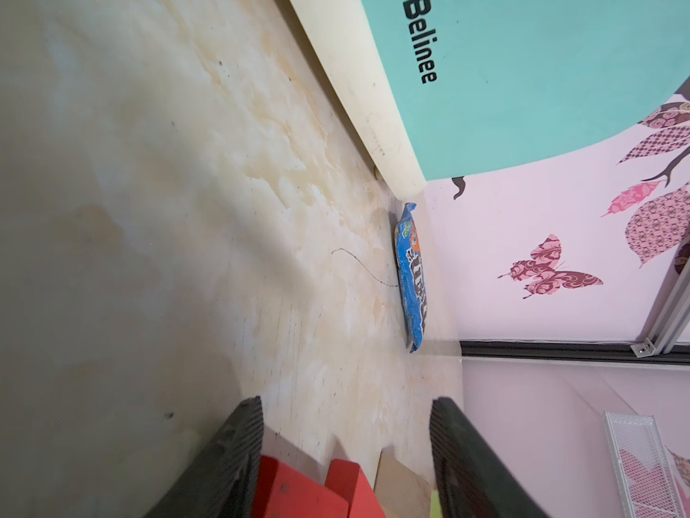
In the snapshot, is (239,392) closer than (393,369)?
Yes

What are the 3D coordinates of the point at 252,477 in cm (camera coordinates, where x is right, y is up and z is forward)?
(-2.6, -5.6, 9.0)

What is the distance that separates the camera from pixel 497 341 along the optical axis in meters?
0.85

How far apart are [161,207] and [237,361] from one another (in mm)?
49

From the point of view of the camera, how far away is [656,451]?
2.138 feet

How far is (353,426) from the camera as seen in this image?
184 mm

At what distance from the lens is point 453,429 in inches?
3.24

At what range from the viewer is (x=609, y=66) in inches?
6.10

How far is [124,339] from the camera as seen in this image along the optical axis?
69 mm

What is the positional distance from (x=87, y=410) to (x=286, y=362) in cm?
6.9

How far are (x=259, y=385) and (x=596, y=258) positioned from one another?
68.8 centimetres

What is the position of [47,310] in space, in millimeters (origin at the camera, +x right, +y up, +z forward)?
(-54, -9, 57)

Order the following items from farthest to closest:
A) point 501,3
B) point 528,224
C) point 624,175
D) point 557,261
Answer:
1. point 557,261
2. point 528,224
3. point 624,175
4. point 501,3

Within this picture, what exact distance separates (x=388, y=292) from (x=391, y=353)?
0.05 meters

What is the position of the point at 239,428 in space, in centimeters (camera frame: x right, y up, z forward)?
(-2.8, -4.1, 8.4)

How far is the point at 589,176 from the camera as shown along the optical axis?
1.538 feet

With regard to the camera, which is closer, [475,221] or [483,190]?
[483,190]

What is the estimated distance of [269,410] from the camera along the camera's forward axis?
114 millimetres

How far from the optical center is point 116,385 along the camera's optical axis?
67 millimetres

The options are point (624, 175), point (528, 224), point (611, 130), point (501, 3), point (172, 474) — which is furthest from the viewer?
point (528, 224)

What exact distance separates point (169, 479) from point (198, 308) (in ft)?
0.12

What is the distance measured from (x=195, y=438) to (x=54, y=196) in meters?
0.06

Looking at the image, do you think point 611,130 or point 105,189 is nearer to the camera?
point 105,189
